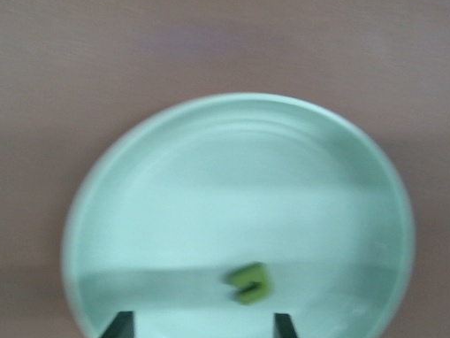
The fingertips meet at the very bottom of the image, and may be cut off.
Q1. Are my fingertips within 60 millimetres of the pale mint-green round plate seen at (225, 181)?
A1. nope

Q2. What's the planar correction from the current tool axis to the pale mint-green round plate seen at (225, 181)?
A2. right by 9 millimetres / up by 68 millimetres

